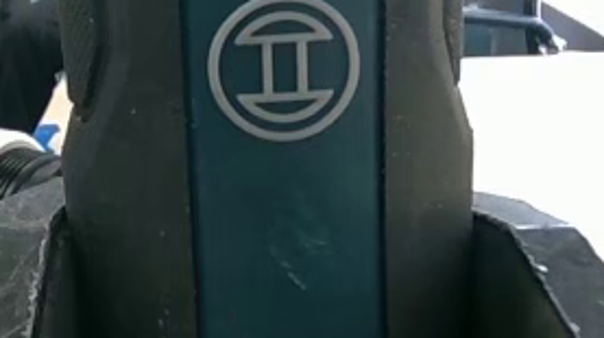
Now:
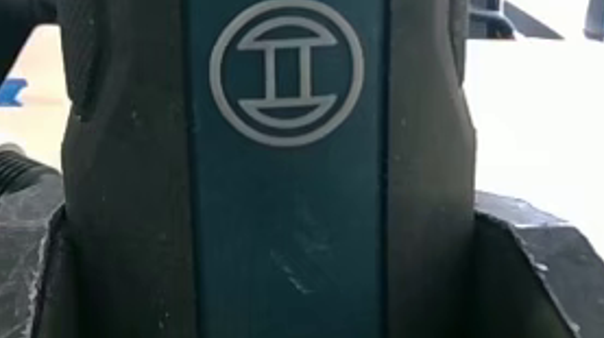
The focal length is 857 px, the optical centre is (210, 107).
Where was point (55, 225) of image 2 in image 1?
on the gripper
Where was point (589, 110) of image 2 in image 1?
out of view
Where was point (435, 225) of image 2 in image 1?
on the gripper
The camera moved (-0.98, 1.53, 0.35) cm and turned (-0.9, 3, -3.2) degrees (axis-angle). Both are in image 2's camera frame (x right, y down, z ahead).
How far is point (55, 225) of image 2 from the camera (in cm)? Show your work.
Same point in image 1: it moves with the camera, so can't triangulate
Estimated depth: about 7.7 cm
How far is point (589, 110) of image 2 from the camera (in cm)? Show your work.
Same point in image 1: out of view, so can't triangulate
Estimated depth: about 57.9 cm
